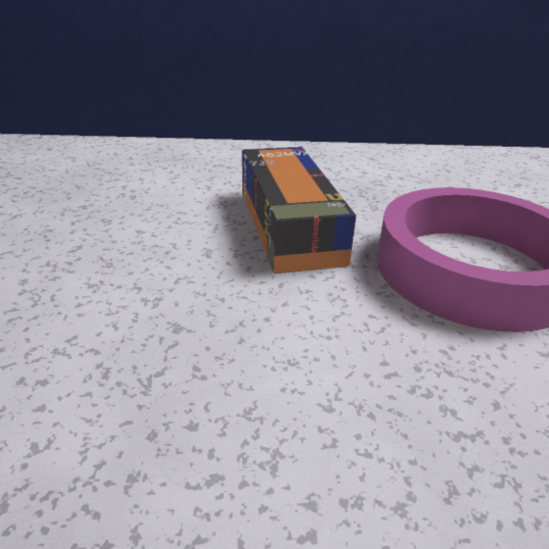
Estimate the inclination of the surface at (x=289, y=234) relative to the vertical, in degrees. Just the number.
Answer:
0
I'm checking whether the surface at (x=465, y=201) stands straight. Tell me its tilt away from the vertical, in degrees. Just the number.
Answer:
0
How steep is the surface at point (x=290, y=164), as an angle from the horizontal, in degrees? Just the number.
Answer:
0
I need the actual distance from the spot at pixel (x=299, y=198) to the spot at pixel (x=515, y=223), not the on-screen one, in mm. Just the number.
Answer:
118
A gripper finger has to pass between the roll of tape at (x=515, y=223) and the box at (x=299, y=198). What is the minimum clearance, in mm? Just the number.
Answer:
15
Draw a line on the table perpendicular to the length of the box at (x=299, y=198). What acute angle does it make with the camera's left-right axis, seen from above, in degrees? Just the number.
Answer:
13
